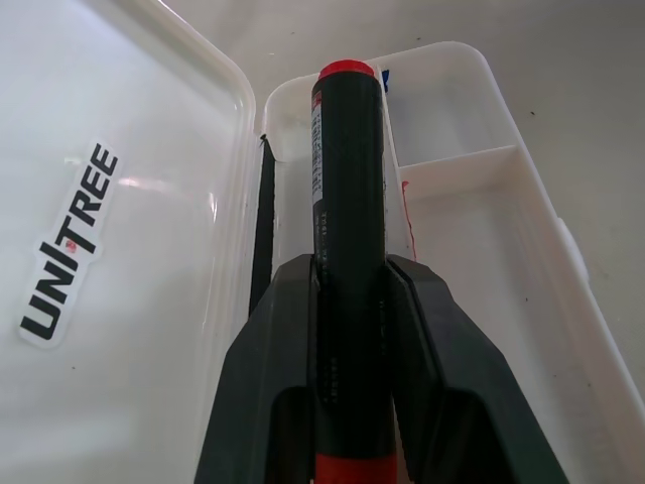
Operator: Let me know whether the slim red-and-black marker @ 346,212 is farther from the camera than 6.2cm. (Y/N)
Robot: Y
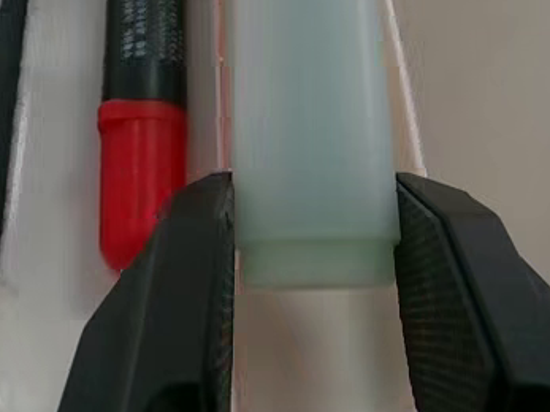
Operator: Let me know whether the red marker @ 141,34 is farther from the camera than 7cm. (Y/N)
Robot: Y
